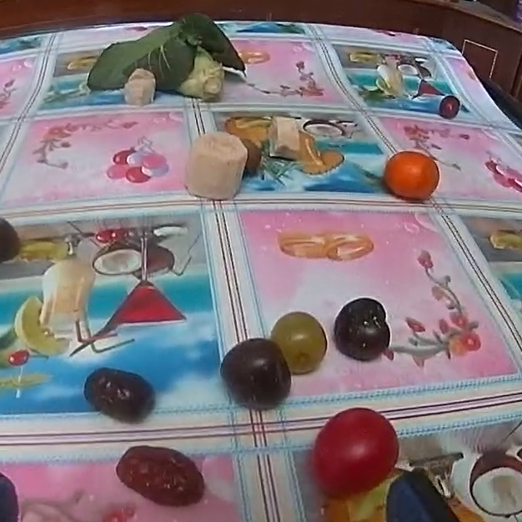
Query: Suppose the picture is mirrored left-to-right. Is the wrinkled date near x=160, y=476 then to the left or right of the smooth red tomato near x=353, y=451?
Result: Right
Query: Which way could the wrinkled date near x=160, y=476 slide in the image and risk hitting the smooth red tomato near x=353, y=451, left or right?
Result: Right
